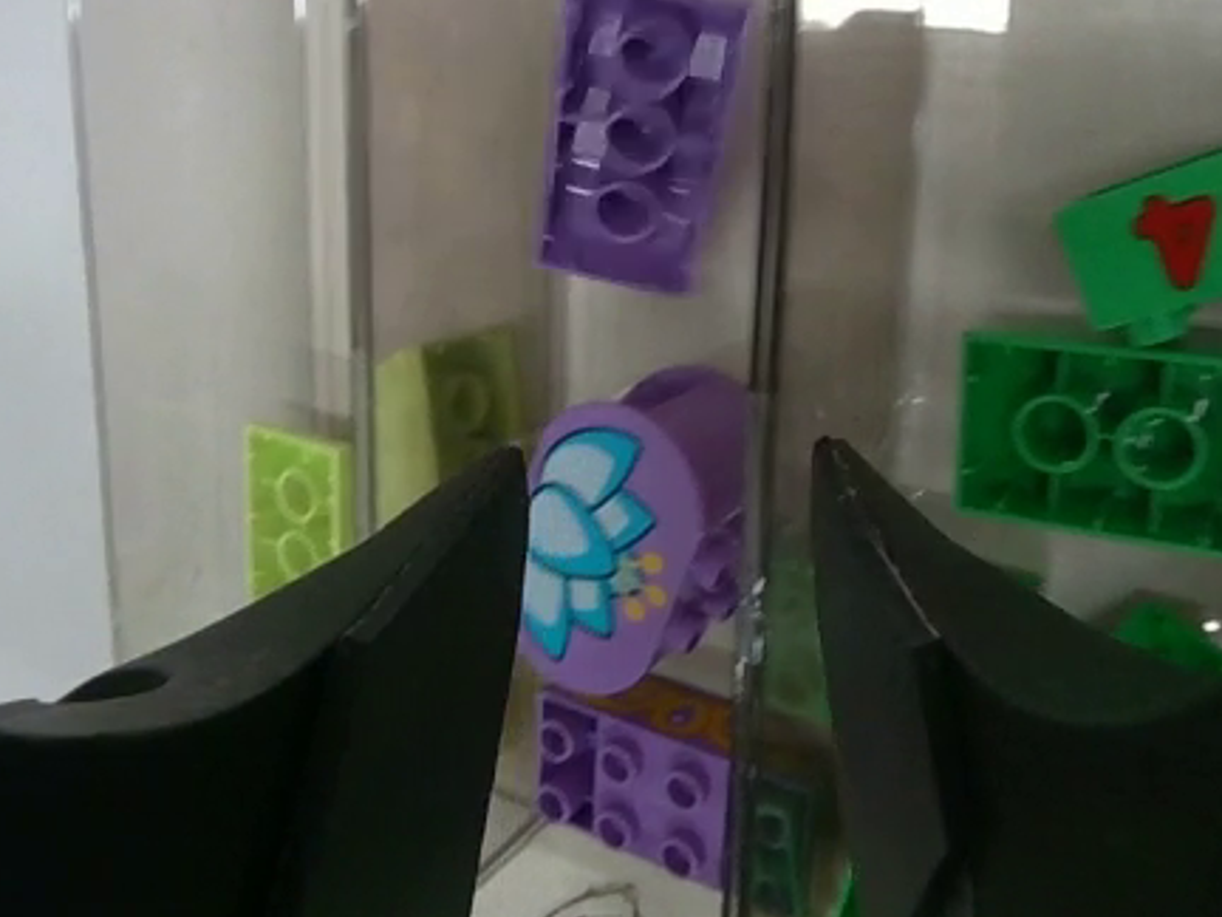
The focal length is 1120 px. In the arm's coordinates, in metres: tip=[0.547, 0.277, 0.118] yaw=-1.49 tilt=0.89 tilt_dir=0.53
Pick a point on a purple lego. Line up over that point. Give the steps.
Purple lego: at (654, 43)
Going straight down, the gripper lands at: (873, 382)
Gap right in the picture ≈ -0.031 m
Gap up in the picture ≈ 0.065 m
Picture right, in the arm's axes = (cos(yaw), sin(yaw)) = (cos(-1.49), sin(-1.49)) = (0.081, -0.997)
Picture up, in the arm's axes = (-sin(yaw), cos(yaw)) = (0.997, 0.081)
Move = gap right · picture right + gap up · picture up = -0.031 · (0.081, -0.997) + 0.065 · (0.997, 0.081) = (0.062, 0.036) m
Target = tip + move = (0.547, 0.277) + (0.062, 0.036) = (0.609, 0.313) m
Length of the move = √(0.062² + 0.036²) = 0.072 m
Lined up before moving (within 0.02 m)? 0.072 ≥ 0.02, so no
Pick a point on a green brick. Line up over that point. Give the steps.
Green brick: at (295, 476)
Going straight down, the gripper lands at: (873, 382)
Gap right in the picture ≈ -0.140 m
Gap up in the picture ≈ -0.029 m
Picture right, in the arm's axes = (cos(yaw), sin(yaw)) = (cos(-1.49), sin(-1.49)) = (0.081, -0.997)
Picture up, in the arm's axes = (-sin(yaw), cos(yaw)) = (0.997, 0.081)
Move = gap right · picture right + gap up · picture up = -0.140 · (0.081, -0.997) + (-0.029) · (0.997, 0.081) = (-0.040, 0.137) m
Target = tip + move = (0.547, 0.277) + (-0.040, 0.137) = (0.507, 0.414) m
Length of the move = √((-0.040)² + 0.137²) = 0.143 m
Lined up before moving (within 0.02 m)? 0.143 ≥ 0.02, so no
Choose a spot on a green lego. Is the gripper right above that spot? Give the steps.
Green lego: at (1200, 230)
Going straight down, the gripper lands at: (873, 382)
Gap right in the picture ≈ 0.061 m
Gap up in the picture ≈ 0.031 m
Picture right, in the arm's axes = (cos(yaw), sin(yaw)) = (cos(-1.49), sin(-1.49)) = (0.081, -0.997)
Picture up, in the arm's axes = (-sin(yaw), cos(yaw)) = (0.997, 0.081)
Move = gap right · picture right + gap up · picture up = 0.061 · (0.081, -0.997) + 0.031 · (0.997, 0.081) = (0.036, -0.058) m
Target = tip + move = (0.547, 0.277) + (0.036, -0.058) = (0.583, 0.219) m
Length of the move = √(0.036² + (-0.058)²) = 0.068 m
Lined up (within 0.02 m)? 0.068 ≥ 0.02, so no
